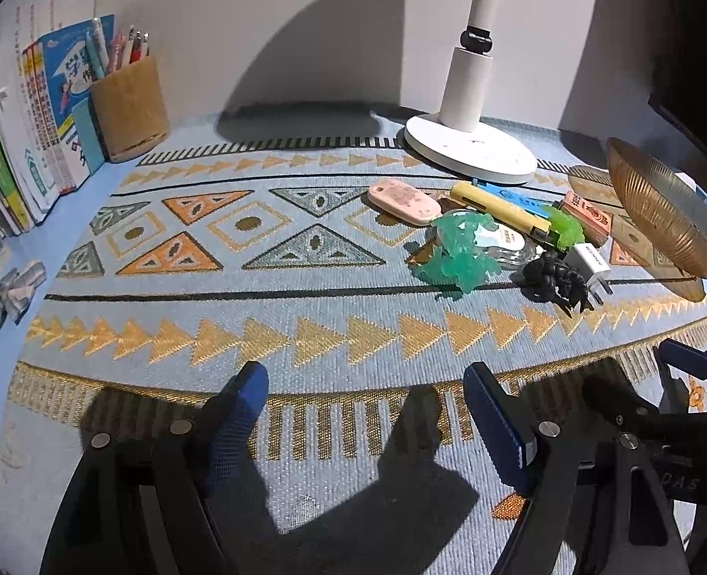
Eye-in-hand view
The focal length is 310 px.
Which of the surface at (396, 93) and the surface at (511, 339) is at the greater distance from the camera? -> the surface at (396, 93)
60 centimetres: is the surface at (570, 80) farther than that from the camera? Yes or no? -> no
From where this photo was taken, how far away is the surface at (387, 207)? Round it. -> 21 centimetres
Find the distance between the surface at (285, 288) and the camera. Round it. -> 17 centimetres
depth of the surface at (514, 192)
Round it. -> 24 centimetres
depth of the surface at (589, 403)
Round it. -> 12 centimetres
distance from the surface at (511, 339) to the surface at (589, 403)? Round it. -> 6 centimetres
